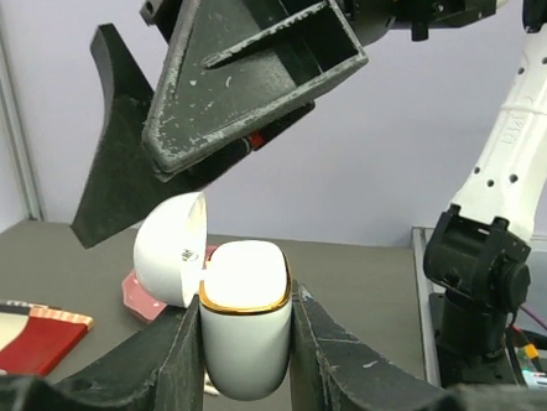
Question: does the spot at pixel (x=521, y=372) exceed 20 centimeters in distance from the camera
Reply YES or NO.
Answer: YES

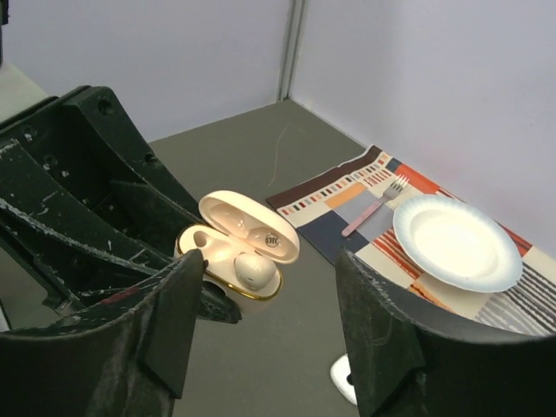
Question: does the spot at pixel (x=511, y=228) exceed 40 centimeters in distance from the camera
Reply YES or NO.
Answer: YES

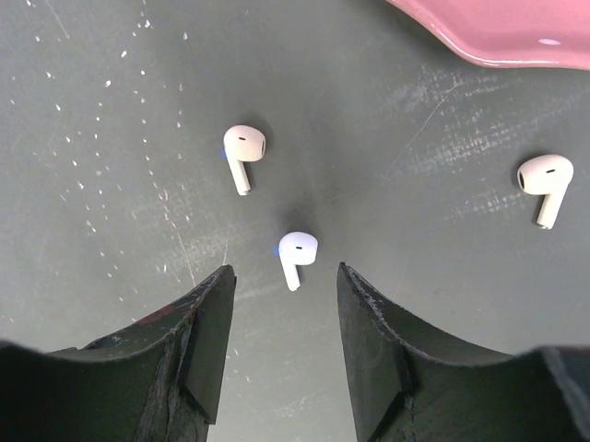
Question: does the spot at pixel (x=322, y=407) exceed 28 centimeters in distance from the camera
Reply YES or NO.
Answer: NO

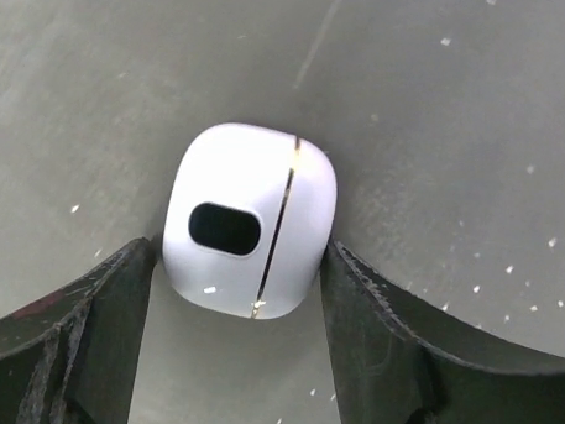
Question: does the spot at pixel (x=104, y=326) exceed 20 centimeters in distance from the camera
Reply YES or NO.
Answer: NO

